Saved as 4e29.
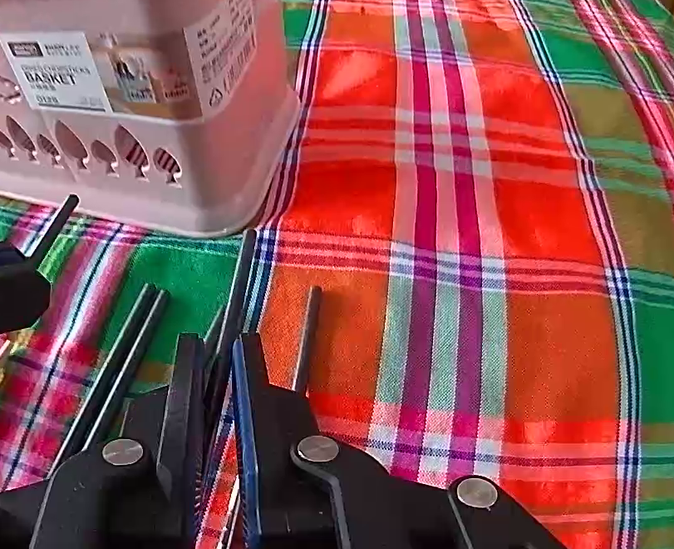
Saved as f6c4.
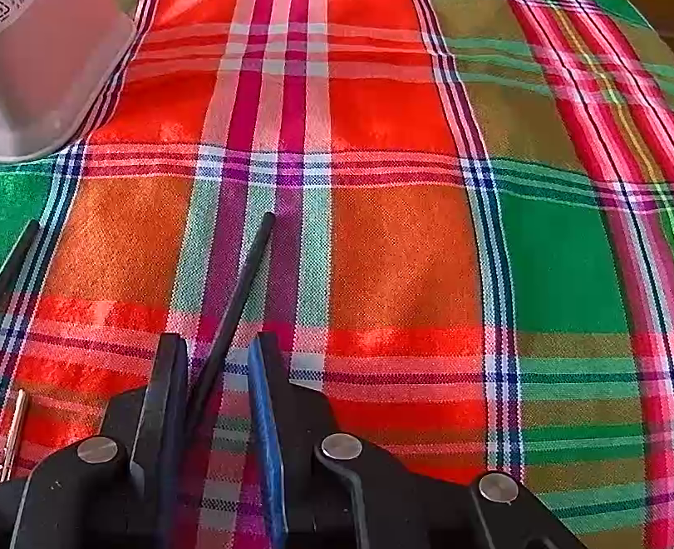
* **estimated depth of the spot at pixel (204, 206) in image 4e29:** 0.186 m.
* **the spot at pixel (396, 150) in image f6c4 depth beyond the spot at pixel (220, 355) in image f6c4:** 0.037 m.
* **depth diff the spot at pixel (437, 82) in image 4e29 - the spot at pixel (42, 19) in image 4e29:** 0.126 m.
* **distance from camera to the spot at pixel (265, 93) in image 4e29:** 0.193 m.
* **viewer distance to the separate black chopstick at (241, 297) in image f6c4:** 0.137 m.
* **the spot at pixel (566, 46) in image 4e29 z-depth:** 0.273 m.
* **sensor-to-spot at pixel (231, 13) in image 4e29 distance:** 0.141 m.
